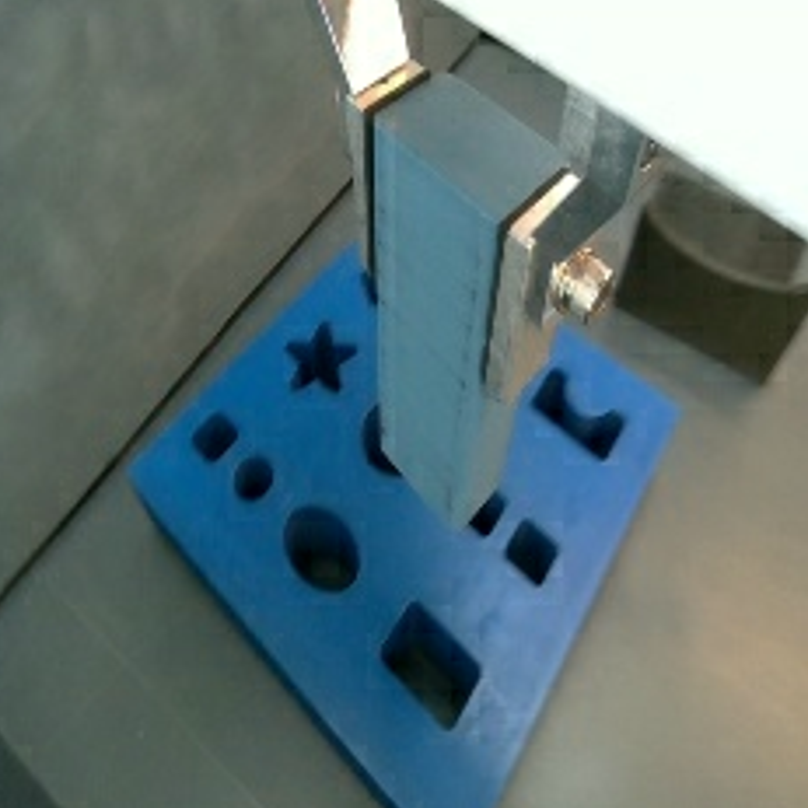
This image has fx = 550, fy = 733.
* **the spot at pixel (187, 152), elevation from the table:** 7.3 cm.
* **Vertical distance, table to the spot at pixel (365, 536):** 4.8 cm.
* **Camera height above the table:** 30.3 cm.
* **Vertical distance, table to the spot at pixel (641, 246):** 4.6 cm.
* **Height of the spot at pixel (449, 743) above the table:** 4.8 cm.
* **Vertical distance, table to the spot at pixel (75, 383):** 3.8 cm.
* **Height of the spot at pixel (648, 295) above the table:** 1.8 cm.
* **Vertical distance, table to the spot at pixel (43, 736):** 0.0 cm.
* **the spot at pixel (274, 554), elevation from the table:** 4.8 cm.
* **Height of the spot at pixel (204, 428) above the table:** 4.5 cm.
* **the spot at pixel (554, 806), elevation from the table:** 0.0 cm.
